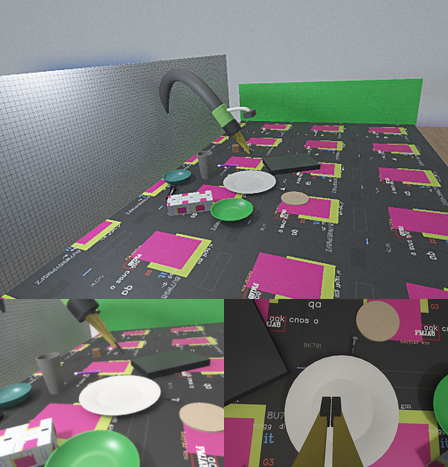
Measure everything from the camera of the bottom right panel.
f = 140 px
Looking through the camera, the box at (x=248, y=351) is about 0.259m away.
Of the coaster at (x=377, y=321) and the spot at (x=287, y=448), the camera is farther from the coaster at (x=377, y=321).
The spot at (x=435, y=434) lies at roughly 0.274m from the camera.
